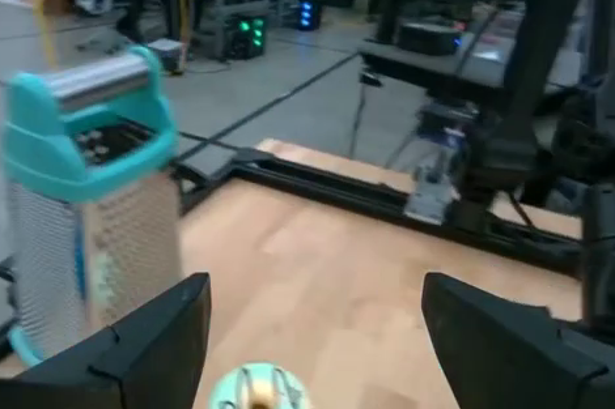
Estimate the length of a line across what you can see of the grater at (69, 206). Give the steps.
Actual size ≈ 12.2 cm
Endpoints: (10, 209), (178, 202)
Size in the image = √((178 − 10)² + (209 − 202)²) = 168 px
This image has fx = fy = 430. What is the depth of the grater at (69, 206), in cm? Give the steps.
Distance from the camera = focal length × actual size / size in the image = 430 × 12.2 / 168 = 31.2 cm
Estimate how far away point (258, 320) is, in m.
0.442
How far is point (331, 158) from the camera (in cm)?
77.6
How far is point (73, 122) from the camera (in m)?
0.324
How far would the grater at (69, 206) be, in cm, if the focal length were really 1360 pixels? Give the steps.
Distance from the camera = focal length × actual size / size in the image = 1360 × 12.2 / 168 = 98.8 cm
